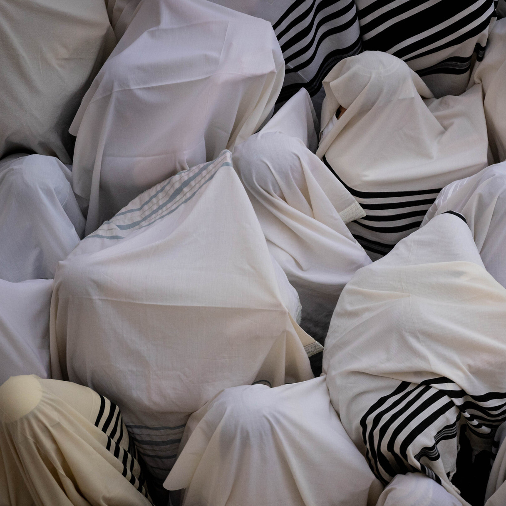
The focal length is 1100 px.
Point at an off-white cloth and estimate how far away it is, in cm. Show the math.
Position in the image: (176, 307)
Opposite edges: (125, 419), (230, 153)
Apparent span = √((230 - 125)² + (419 - 153)²) = 286 px
Physical span ≈ 75.0 cm
Depth = focal length × physical span / apparent span = 1100 × 75.0 / 286 = 288.5 cm
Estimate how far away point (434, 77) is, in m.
3.526
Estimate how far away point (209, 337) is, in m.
2.878
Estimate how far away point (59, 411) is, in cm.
263.5
